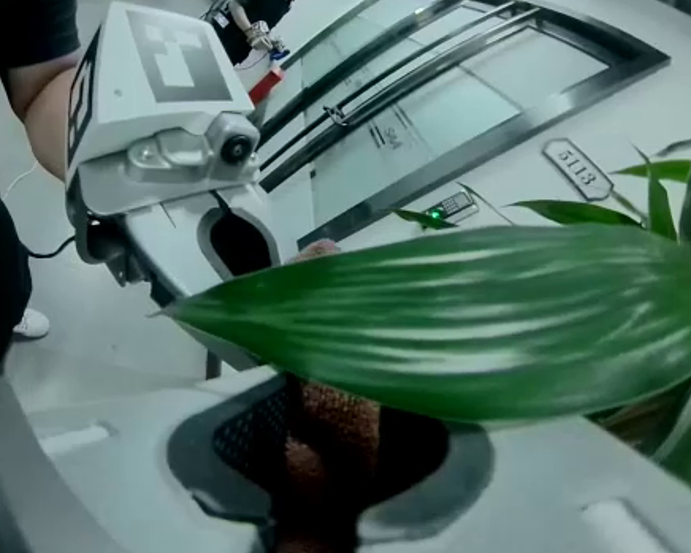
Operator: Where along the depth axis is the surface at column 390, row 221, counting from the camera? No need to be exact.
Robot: roughly 34 inches
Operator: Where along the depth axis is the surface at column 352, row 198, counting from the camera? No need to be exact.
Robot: roughly 43 inches
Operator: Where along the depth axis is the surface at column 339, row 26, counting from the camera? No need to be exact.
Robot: roughly 89 inches
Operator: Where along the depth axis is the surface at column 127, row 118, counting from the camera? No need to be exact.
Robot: roughly 3 inches
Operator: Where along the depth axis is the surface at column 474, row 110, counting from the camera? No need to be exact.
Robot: roughly 32 inches
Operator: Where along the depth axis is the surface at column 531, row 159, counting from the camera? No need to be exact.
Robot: roughly 23 inches
